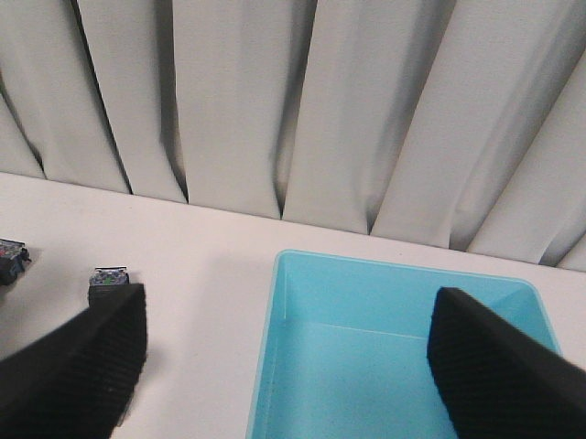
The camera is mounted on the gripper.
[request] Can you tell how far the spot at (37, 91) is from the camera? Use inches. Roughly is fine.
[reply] 20 inches
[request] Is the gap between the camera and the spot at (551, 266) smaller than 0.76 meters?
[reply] Yes
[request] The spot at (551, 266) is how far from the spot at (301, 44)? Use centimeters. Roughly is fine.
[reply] 42 centimeters
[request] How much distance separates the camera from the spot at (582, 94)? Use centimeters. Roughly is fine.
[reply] 40 centimeters
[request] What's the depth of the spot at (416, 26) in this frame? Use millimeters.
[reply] 398 millimeters
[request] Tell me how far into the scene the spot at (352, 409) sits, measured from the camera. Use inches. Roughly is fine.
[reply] 16 inches
